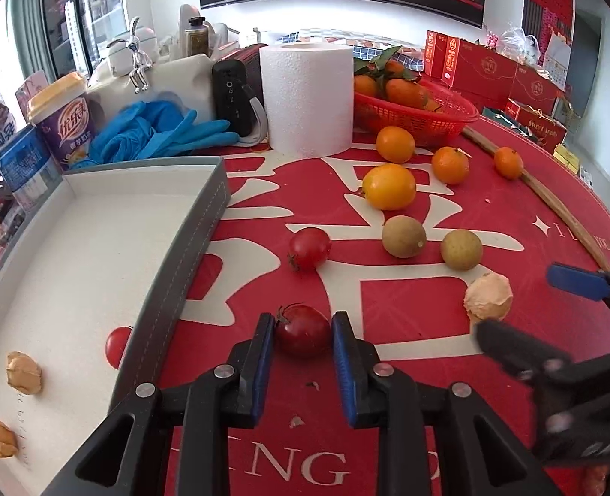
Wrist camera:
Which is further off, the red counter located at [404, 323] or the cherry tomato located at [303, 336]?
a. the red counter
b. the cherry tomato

a

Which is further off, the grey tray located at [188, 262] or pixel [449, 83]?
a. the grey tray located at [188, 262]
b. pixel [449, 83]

b

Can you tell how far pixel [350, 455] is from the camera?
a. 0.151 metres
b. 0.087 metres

b

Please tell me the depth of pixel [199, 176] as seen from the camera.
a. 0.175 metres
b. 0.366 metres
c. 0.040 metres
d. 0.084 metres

a

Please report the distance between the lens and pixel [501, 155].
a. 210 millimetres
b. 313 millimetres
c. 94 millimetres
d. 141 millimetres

a

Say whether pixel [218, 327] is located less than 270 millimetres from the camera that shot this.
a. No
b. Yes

b

